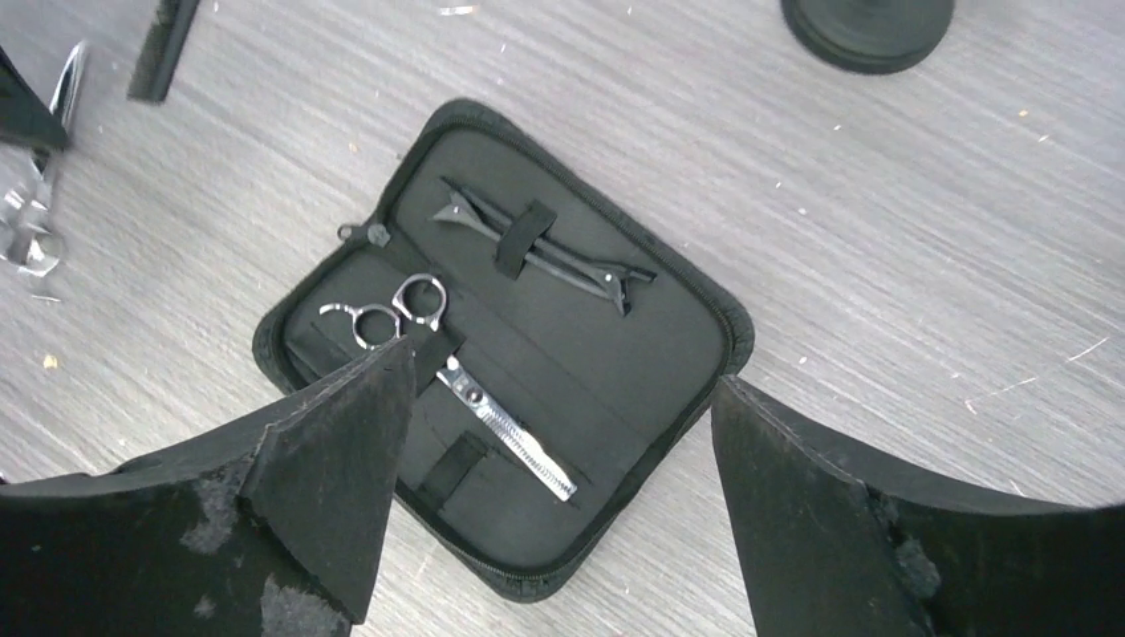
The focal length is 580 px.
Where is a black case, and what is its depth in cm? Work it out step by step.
Location: (602, 377)
Endpoints: (357, 229), (649, 473)
Span in the image = sqrt((649 - 357)^2 + (473 - 229)^2) = 381 px
Real span ≈ 21.2 cm
Distance from the camera = focal length * real span / span in the image = 580 * 21.2 / 381 = 32.3 cm
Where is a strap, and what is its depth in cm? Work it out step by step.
Location: (532, 222)
Endpoints: (499, 271), (544, 204)
Span in the image = sqrt((544 - 499)^2 + (271 - 204)^2) = 81 px
Real span ≈ 4.3 cm
Distance from the camera = focal length * real span / span in the image = 580 * 4.3 / 81 = 30.8 cm
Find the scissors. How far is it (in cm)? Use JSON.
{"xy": [455, 377], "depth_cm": 30.5}
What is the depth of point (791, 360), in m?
0.322
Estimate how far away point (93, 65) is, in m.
0.361
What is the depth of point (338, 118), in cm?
35.5
